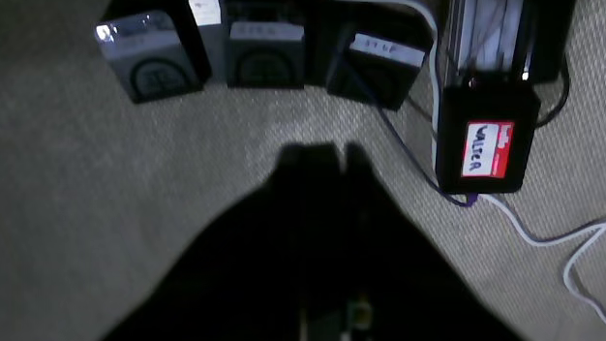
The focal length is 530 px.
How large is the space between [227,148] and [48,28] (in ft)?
0.80

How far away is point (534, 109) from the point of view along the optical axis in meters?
0.54

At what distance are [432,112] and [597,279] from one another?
1.451 ft

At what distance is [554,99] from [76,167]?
624 mm

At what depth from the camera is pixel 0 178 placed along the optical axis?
73.0cm

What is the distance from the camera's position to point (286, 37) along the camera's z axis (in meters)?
0.55

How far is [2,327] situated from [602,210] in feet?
3.29

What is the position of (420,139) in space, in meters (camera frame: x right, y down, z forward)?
(0.154, -0.040, 0.684)

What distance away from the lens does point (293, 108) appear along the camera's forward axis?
25.50 inches

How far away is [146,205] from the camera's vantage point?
0.74 m

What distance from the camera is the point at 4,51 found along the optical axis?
2.021 feet

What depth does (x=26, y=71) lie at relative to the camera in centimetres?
63.0

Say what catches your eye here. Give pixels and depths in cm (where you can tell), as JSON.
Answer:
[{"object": "thin white cable", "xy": [602, 227]}, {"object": "labelled black box", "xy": [487, 137], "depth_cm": 56.1}]

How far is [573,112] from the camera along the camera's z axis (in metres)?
0.66

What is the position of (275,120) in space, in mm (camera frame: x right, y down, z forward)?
(-34, -62, 658)
